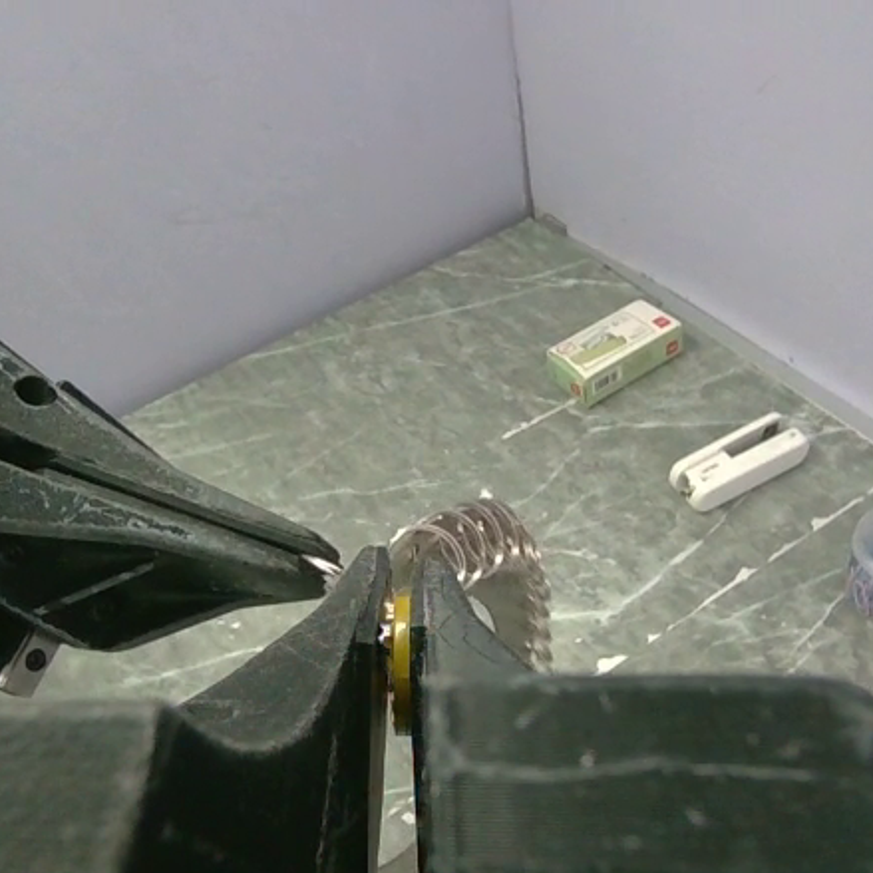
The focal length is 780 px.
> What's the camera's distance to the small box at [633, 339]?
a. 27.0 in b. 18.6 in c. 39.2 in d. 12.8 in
a
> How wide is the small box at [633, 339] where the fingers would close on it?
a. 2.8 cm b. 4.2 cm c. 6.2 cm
c
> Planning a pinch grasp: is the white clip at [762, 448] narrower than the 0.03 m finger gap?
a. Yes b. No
b
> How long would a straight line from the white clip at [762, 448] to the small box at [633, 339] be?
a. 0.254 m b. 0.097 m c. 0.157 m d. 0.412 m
c
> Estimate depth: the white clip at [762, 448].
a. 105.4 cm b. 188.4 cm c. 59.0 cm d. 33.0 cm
c
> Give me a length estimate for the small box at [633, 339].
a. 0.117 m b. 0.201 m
a
